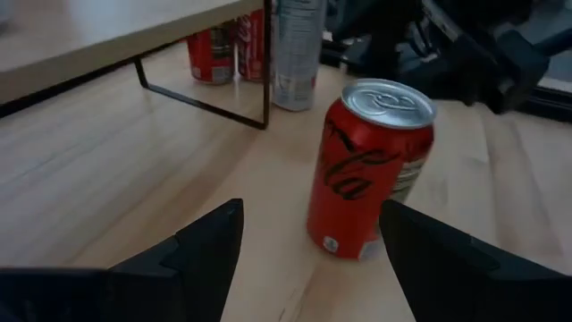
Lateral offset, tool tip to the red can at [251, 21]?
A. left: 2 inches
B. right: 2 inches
A
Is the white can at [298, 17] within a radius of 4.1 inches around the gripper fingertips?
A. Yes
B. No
B
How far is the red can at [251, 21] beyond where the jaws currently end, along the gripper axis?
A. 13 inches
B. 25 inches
A
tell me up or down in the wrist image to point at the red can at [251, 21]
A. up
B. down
A
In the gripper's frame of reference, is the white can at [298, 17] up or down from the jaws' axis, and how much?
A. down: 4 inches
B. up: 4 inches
B
